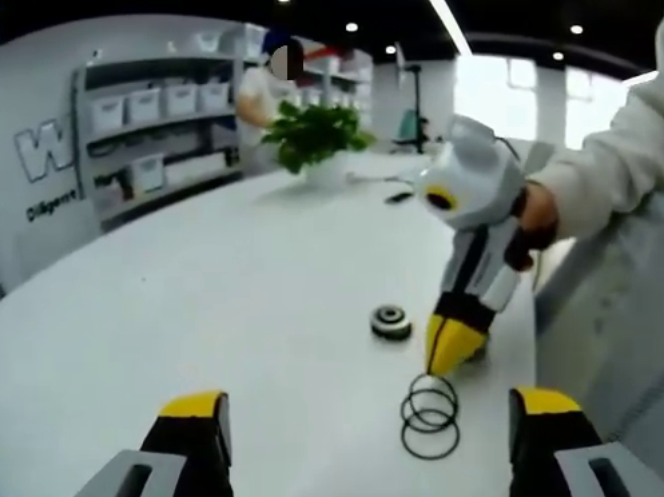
Q: Compare the depth of the spot at (400, 409) and the potted plant seen at (318, 135); which is closer to the camera? Tell me briefly.
A: The spot at (400, 409), I think.
Q: Check the photo: how much farther is the spot at (258, 291) than the spot at (511, 186)? Tell me briefly.
A: That's about 20.0 cm.
Q: Which one is more distant from the lens: the spot at (366, 340) or the spot at (237, 291)? Tell me briefly.
A: I'd go with the spot at (237, 291).
Q: what is distance of the spot at (327, 203) to the camera
Tell me briefly.
A: The spot at (327, 203) sits about 76.8 cm away.
Q: what's the real distance the potted plant seen at (318, 135) to the spot at (400, 409)
Tell me briefly.
A: Approximately 78.3 cm.
Q: Report the depth value at the spot at (317, 202). Tell me briefly.
A: Around 79.9 cm.
Q: Calculate the distance from the spot at (366, 340) to the spot at (327, 203). Tell me briefly.
A: About 54.0 cm.
